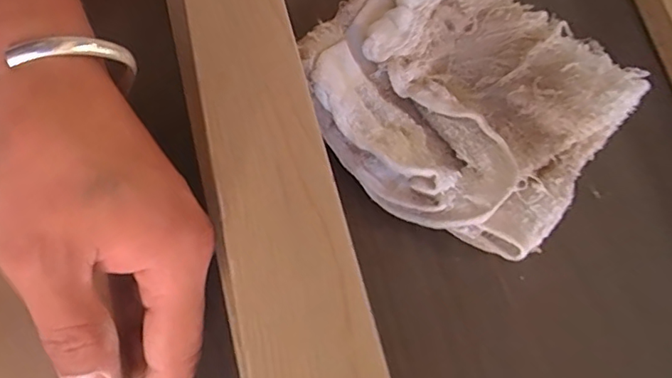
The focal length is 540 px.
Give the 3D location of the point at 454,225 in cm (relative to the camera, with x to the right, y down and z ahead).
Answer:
(5.5, 1.7, 26.6)

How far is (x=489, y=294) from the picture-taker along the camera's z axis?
27.1 centimetres

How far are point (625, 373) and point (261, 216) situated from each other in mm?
181

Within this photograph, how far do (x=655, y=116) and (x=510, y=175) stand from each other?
0.12m

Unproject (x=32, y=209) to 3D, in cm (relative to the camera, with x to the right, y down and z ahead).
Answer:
(-9.7, 0.7, 15.9)

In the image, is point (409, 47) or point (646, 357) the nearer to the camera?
point (646, 357)

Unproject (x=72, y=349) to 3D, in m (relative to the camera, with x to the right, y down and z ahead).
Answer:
(-0.090, 0.055, 0.171)

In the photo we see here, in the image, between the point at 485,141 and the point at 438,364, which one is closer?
the point at 438,364

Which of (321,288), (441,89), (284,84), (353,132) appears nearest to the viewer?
(321,288)

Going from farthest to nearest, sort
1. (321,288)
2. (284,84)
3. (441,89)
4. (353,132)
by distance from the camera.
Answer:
(441,89)
(353,132)
(284,84)
(321,288)

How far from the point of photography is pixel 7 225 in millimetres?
158

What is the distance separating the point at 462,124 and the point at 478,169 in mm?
28

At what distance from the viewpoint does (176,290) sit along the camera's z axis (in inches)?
7.29

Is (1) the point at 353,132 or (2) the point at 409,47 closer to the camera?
(1) the point at 353,132

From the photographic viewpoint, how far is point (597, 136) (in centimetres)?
30.4

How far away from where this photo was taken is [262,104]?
240 mm

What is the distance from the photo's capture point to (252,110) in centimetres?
23.8

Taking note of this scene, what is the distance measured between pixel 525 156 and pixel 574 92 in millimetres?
44

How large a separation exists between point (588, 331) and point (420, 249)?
84 millimetres

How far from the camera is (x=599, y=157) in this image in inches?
12.19

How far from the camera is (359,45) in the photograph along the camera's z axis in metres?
0.30

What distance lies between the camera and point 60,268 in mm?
164

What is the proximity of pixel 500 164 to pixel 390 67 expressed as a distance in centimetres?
7.8
